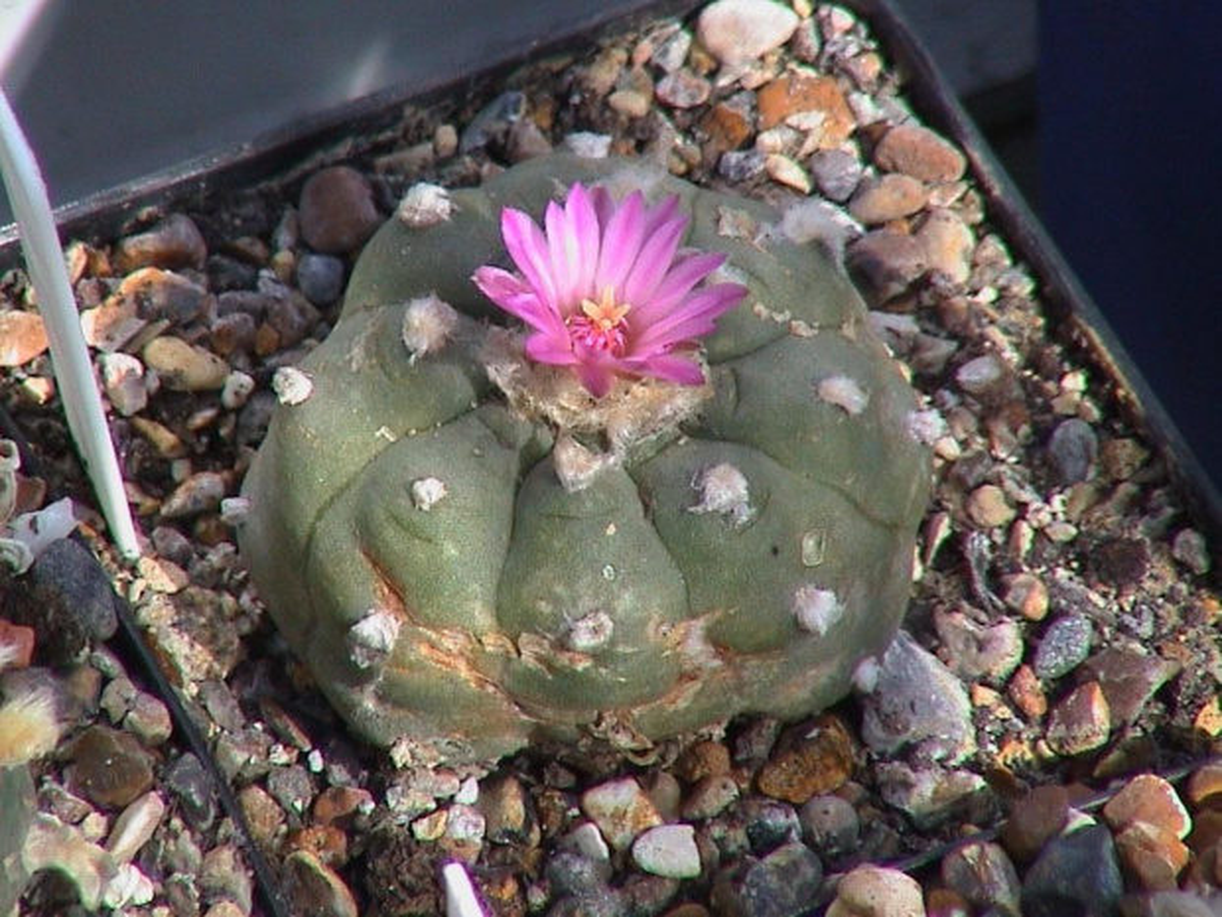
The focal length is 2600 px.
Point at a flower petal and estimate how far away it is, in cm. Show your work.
Pixel: (655, 253)
Edges: (633, 304), (677, 198)
Span in the image = √((677 - 633)² + (304 - 198)²) = 115 px
Physical span ≈ 1.1 cm
Depth = focal length · physical span / span in the image = 2600 · 1.1 / 115 = 24.9 cm
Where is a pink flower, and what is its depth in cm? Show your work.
Pixel: (610, 288)
Edges: (483, 267), (714, 324)
Span in the image = √((714 - 483)² + (324 - 267)²) = 238 px
Physical span ≈ 2.2 cm
Depth = focal length · physical span / span in the image = 2600 · 2.2 / 238 = 24.0 cm
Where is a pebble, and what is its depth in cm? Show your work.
Pixel: (917, 706)
Edges: (883, 655), (956, 760)
Span in the image = √((956 - 883)² + (760 - 655)²) = 128 px
Physical span ≈ 1.3 cm
Depth = focal length · physical span / span in the image = 2600 · 1.3 / 128 = 26.4 cm
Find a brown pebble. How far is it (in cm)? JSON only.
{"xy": [1128, 679], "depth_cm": 27.3}
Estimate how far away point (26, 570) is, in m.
0.263
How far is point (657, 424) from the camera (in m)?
0.239
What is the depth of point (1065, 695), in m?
0.275
